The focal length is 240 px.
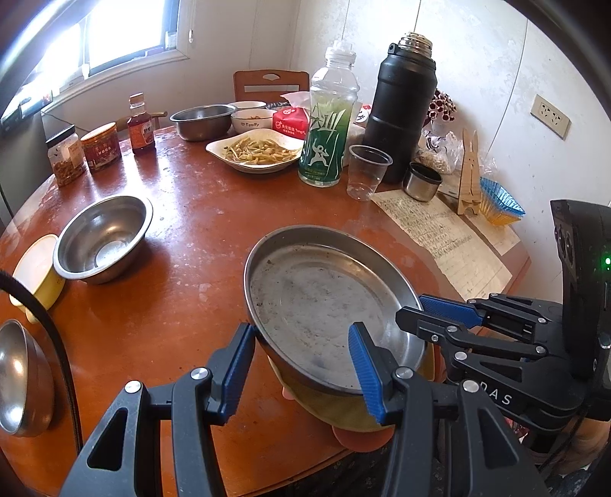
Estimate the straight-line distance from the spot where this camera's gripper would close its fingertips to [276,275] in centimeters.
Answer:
5.1

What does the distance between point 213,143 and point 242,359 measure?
0.41 m

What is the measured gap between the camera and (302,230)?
0.615ft

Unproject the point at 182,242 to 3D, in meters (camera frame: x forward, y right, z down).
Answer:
(0.252, -0.144, -0.029)

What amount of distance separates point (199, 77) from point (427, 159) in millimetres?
1255

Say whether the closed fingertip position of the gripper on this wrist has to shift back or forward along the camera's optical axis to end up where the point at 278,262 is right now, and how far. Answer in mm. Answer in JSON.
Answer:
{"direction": "forward", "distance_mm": 44}

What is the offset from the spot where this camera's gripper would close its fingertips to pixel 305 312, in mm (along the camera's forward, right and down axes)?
(28, 1, -3)

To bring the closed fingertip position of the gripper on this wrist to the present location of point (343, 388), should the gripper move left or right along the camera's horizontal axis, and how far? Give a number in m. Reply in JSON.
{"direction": "right", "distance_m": 0.021}

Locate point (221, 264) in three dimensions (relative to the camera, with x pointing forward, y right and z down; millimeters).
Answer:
(240, -88, -3)

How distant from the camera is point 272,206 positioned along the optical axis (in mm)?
314

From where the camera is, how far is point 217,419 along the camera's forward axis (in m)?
0.06

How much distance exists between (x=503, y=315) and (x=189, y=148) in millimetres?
589

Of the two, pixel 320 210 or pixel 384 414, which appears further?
pixel 320 210

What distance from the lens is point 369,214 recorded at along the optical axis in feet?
1.09

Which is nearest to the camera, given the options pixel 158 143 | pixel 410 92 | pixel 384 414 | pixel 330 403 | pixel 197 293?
pixel 384 414

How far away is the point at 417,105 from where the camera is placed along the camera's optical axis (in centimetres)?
28.2

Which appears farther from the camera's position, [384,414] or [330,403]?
[330,403]

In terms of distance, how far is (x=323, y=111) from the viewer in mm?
265

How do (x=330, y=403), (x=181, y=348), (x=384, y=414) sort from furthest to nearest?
(x=181, y=348) > (x=330, y=403) > (x=384, y=414)

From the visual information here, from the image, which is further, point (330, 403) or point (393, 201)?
point (393, 201)

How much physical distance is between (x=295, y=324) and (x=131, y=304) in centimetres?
17.6

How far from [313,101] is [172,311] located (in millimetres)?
309

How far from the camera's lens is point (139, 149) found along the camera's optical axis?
0.40 m

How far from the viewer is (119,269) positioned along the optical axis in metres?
0.19

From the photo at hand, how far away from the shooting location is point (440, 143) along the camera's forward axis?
0.46 meters

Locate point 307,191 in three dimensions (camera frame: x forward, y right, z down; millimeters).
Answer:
(349, 6, -116)

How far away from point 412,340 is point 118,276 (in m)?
0.30
